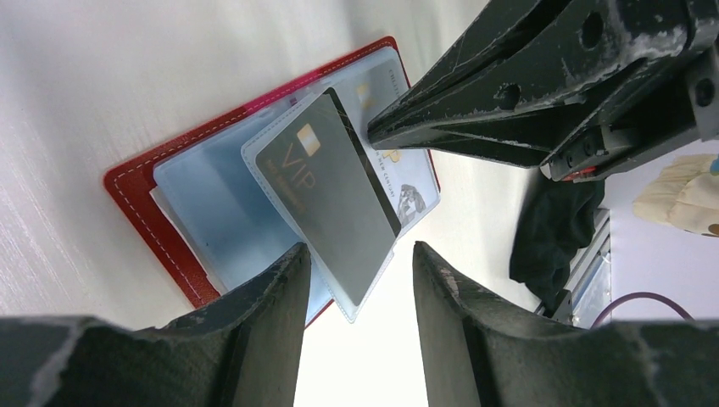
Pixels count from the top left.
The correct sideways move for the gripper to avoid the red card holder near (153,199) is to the right.
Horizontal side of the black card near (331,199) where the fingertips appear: right
